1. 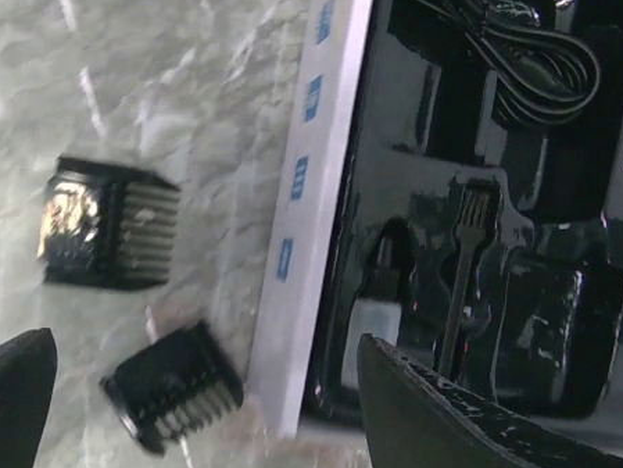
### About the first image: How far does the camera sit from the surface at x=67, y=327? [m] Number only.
0.229

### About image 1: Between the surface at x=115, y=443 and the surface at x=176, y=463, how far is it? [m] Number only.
0.028

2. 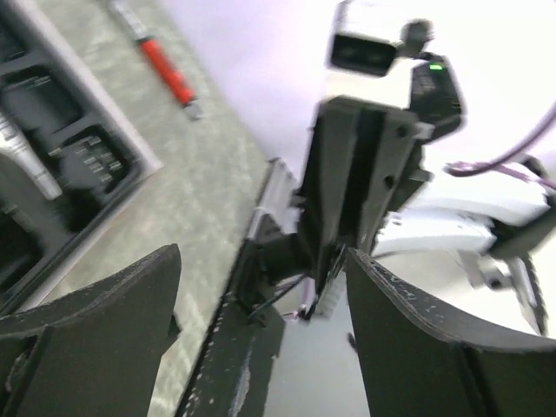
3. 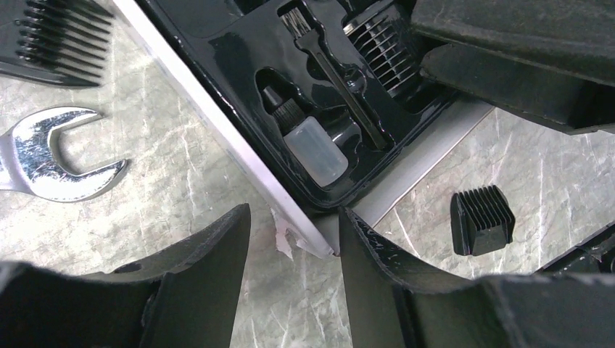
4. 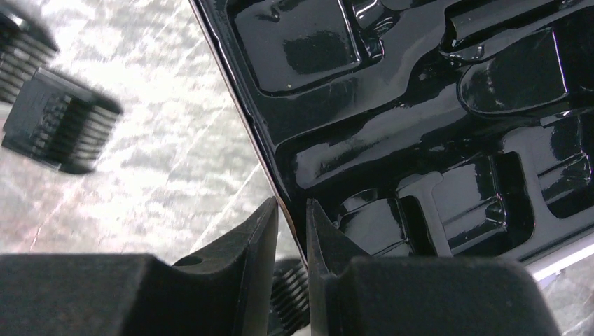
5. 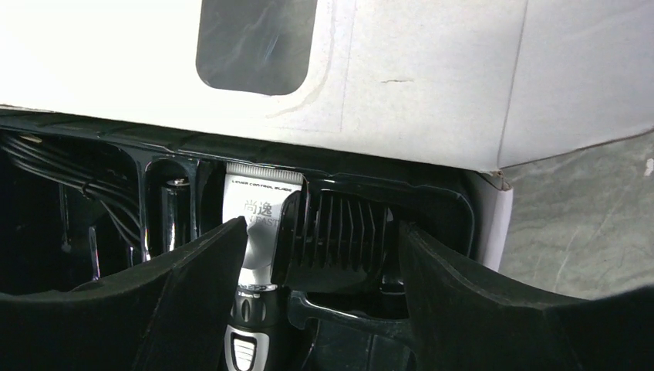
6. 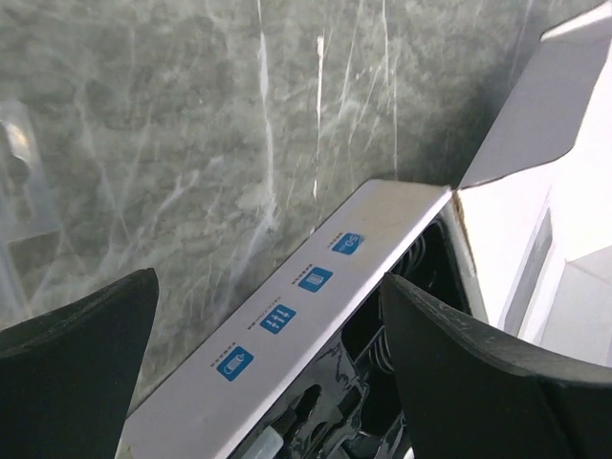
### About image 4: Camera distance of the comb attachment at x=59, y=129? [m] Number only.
0.164

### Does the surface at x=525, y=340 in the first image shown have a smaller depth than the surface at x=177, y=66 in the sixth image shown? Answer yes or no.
no

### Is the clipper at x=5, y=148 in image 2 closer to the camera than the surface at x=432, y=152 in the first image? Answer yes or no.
no

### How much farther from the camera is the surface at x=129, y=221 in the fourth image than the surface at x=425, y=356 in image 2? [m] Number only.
0.117

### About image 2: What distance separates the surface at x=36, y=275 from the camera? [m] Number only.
0.243

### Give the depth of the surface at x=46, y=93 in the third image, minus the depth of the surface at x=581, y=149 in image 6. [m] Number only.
-0.244

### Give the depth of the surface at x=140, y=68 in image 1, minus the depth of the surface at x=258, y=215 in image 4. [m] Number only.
0.119

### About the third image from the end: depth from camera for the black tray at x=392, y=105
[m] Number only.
0.150

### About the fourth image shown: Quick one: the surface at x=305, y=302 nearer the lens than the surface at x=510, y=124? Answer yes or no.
no

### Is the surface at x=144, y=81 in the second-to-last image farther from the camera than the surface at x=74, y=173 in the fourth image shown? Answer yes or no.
no

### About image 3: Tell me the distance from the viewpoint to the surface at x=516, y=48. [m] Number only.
0.090

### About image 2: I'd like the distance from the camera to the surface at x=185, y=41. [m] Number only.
0.655

